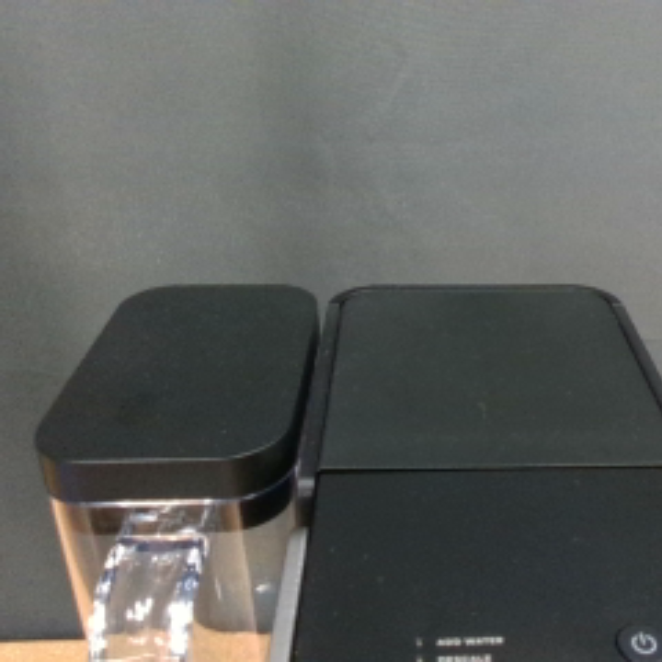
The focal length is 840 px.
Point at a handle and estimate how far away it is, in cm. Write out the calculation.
Position in the image: (147, 586)
Edges: (103, 576), (195, 593)
Size in pixels = sqrt((195 - 103)^2 + (593 - 576)^2) = 94 px
Actual size ≈ 2.8 cm
Depth = focal length * actual size / size in pixels = 840 * 2.8 / 94 = 25.0 cm
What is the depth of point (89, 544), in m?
0.259
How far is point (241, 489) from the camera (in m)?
0.253
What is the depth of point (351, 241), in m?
0.483
